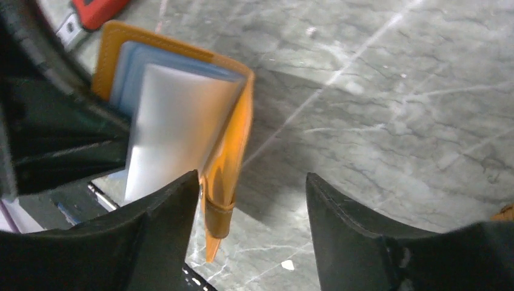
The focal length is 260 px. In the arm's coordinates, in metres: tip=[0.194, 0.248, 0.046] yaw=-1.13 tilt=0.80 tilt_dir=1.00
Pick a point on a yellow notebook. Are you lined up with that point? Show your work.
Yellow notebook: pixel (218, 177)
Where the gripper would land if lowered straight down: (278, 161)
Offset right in the picture ~ -0.023 m
Offset up in the picture ~ -0.005 m
Picture right, in the arm's axes = (cos(yaw), sin(yaw)) = (cos(-1.13), sin(-1.13)) = (0.427, -0.904)
Picture up, in the arm's axes = (-sin(yaw), cos(yaw)) = (0.904, 0.427)
Move = offset right * picture right + offset up * picture up = -0.023 * (0.427, -0.904) + (-0.005) * (0.904, 0.427) = (-0.014, 0.019) m
New position = tip + move = (0.194, 0.248) + (-0.014, 0.019) = (0.180, 0.267) m
Distance to move = sqrt((-0.014)**2 + 0.019**2) = 0.024 m
Lined up (within 0.02 m)? 0.024 >= 0.02, so no
